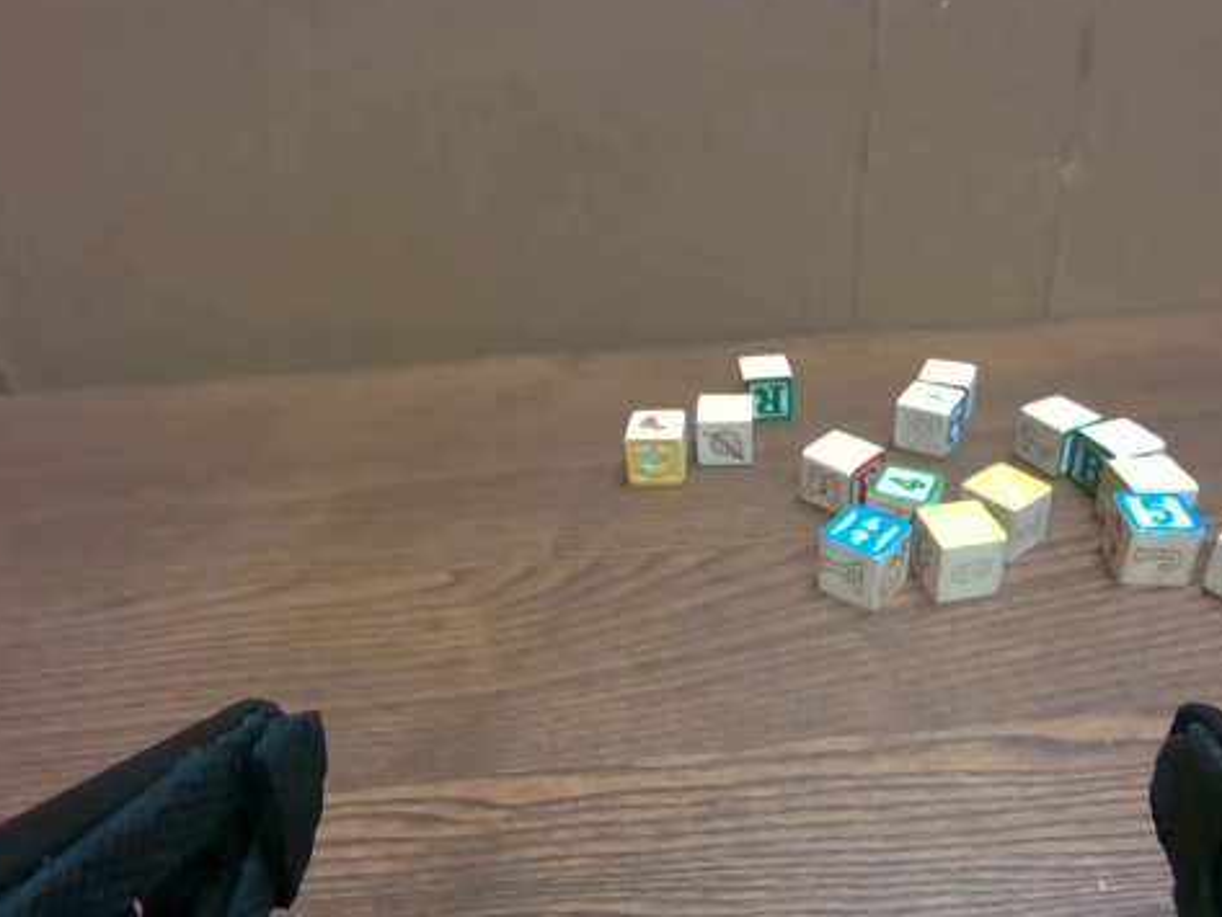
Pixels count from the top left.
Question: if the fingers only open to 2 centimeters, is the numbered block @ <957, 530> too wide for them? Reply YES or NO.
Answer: YES

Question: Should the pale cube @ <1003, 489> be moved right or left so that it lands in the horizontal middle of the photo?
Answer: left

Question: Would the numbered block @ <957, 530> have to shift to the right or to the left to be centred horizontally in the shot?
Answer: left

